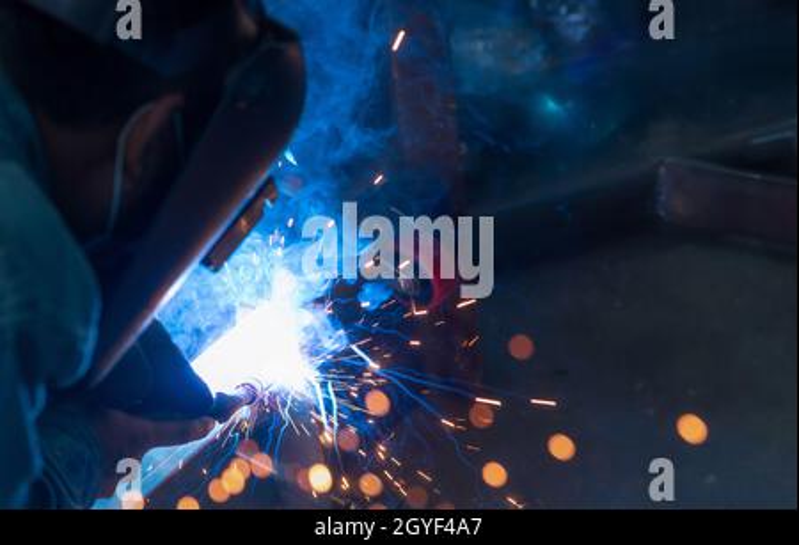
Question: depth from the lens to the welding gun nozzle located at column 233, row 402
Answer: 89.7 cm.

